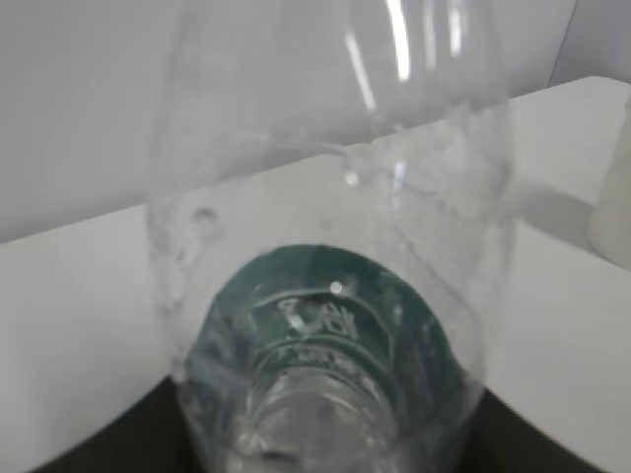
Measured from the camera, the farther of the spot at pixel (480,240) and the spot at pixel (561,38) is the spot at pixel (561,38).
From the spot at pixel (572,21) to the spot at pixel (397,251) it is 573 mm.
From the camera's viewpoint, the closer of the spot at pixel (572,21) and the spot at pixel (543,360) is the spot at pixel (543,360).
